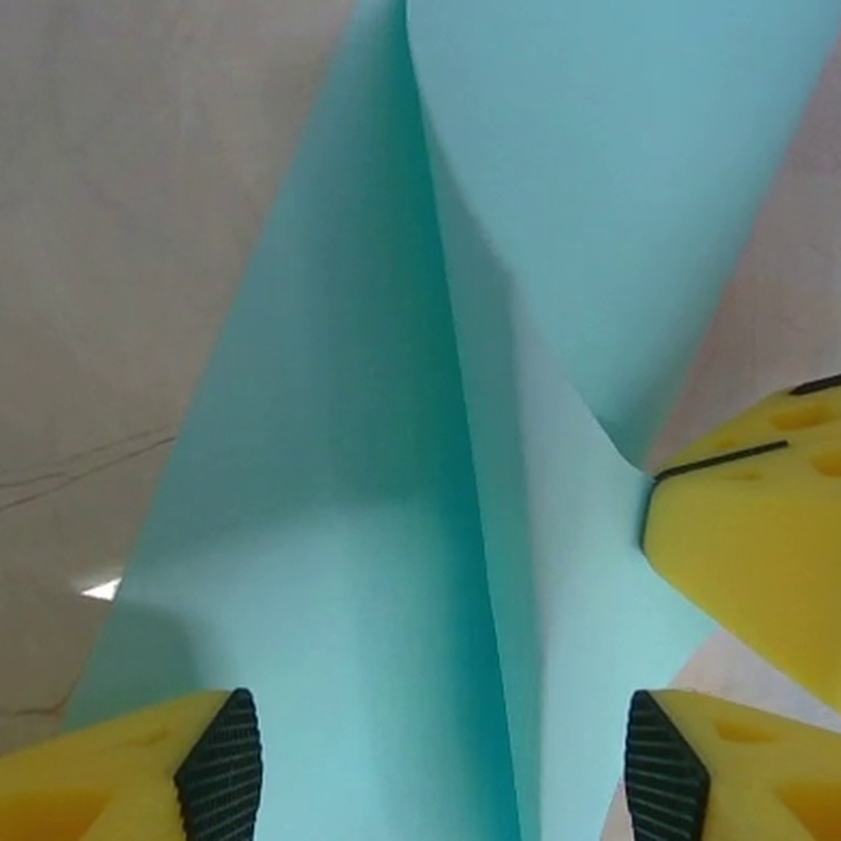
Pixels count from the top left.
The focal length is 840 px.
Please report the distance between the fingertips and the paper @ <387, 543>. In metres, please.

~0.027m

